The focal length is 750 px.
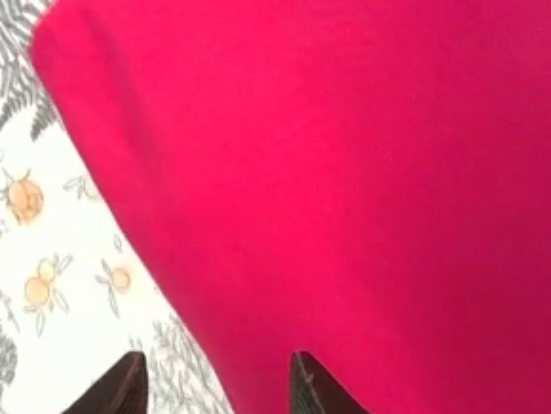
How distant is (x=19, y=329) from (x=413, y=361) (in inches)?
6.70

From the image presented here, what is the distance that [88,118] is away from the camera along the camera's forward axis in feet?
0.907

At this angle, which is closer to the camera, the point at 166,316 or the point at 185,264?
the point at 185,264

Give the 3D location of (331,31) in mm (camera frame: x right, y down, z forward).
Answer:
(17, -54, 237)

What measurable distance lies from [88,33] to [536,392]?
0.196m

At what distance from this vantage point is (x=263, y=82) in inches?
9.62

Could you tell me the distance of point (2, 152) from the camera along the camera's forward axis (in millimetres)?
313

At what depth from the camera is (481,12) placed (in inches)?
8.99

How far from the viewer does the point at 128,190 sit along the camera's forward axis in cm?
26.8

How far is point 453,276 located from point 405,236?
18mm

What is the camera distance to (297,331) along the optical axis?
23.9 centimetres

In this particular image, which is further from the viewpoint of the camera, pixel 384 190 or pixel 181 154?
pixel 181 154

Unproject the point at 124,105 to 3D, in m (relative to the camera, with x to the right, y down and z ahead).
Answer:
(-0.054, -0.036, 0.267)

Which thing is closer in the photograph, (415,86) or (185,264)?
(415,86)

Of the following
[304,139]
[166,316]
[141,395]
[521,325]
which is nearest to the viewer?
[141,395]

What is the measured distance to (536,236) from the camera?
220 mm

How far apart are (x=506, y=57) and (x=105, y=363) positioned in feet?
0.599

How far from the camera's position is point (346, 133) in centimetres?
23.5

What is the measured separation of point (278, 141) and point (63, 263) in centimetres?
11.3

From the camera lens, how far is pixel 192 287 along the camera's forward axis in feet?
0.840

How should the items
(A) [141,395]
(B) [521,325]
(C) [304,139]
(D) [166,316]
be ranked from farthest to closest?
(D) [166,316]
(C) [304,139]
(B) [521,325]
(A) [141,395]

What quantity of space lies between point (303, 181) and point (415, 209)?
1.42 inches

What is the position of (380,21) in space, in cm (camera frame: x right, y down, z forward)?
(3.1, -5.5, 23.3)
